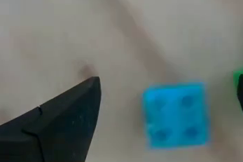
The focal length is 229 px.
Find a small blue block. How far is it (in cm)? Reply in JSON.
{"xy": [176, 114], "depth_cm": 10.6}
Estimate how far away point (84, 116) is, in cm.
8.5
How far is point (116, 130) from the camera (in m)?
0.129
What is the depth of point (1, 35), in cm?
13.9
